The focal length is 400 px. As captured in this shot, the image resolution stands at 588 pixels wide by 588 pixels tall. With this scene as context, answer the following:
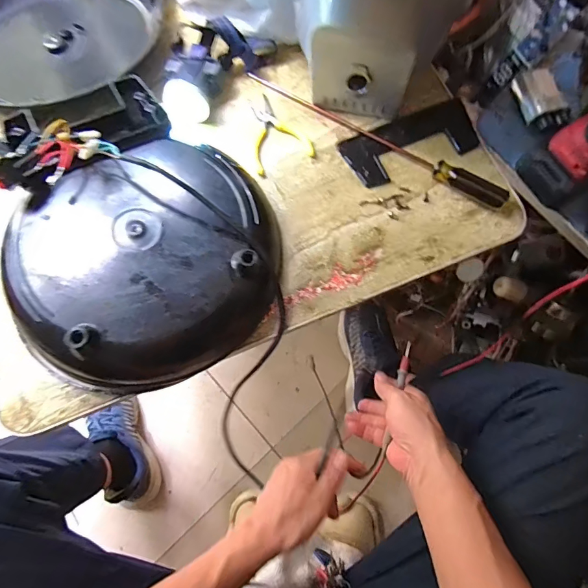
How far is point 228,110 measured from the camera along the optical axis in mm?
573

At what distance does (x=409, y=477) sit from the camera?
43.1 cm

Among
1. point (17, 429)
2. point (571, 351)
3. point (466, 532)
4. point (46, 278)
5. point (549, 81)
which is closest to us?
point (466, 532)

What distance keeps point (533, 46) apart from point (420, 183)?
1.637ft

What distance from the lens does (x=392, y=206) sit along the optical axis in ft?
1.674

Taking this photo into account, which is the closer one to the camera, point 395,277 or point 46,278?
point 46,278

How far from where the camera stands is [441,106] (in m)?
0.554

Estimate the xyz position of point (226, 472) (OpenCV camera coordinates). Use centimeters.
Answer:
(-14.5, 38.0, 86.1)

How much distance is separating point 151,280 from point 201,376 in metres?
0.547

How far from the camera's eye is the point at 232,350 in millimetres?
462

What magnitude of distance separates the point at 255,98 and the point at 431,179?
26.7 cm

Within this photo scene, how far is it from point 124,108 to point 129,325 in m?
0.269

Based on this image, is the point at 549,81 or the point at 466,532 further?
the point at 549,81

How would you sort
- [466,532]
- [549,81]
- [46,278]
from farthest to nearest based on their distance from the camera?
[549,81] → [46,278] → [466,532]

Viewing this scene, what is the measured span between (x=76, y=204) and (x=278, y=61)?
354 mm

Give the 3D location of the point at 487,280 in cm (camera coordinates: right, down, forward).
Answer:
(36.0, -2.6, 75.2)

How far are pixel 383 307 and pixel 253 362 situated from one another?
0.317 m

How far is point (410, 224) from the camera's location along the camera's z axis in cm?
50.2

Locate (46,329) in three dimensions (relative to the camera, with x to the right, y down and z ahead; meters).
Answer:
(-0.243, 0.035, 0.396)

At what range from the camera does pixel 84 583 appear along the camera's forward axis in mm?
414

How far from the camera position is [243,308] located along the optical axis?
1.497ft

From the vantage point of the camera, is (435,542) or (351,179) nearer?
(435,542)

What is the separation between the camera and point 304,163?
0.534 m
